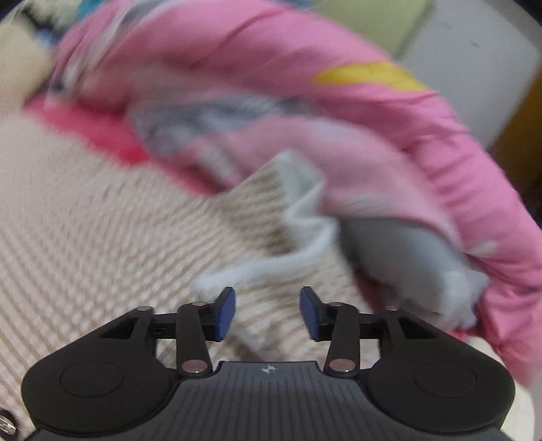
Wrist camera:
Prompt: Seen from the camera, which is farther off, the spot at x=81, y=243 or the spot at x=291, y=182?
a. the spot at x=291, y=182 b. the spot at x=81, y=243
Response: a. the spot at x=291, y=182

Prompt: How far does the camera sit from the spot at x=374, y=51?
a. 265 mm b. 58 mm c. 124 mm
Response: a. 265 mm

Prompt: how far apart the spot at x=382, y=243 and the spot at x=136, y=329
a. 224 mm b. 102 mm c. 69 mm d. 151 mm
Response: a. 224 mm

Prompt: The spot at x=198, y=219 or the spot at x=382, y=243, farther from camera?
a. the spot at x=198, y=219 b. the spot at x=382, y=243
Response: a. the spot at x=198, y=219

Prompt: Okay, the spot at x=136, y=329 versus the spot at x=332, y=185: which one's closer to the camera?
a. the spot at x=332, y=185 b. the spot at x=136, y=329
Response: b. the spot at x=136, y=329

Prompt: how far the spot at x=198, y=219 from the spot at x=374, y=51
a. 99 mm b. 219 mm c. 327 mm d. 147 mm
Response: c. 327 mm

